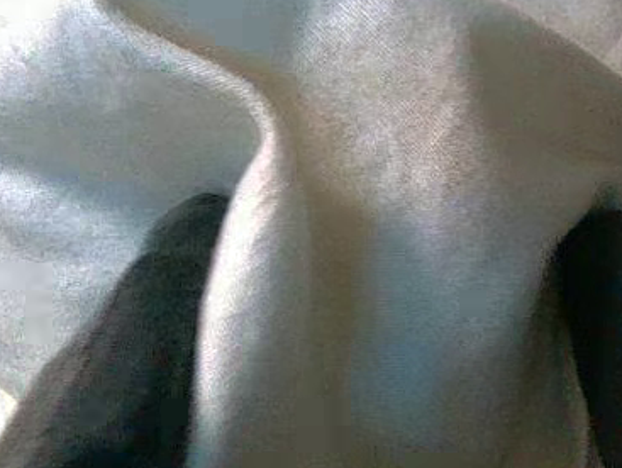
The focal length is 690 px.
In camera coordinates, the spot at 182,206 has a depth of 85 millimetres.
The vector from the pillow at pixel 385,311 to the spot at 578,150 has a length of 35 millimetres.
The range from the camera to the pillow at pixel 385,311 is 79 millimetres.
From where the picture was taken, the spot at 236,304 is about 65 millimetres away.
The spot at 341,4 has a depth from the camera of 81 millimetres.
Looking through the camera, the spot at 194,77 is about 79 millimetres away.
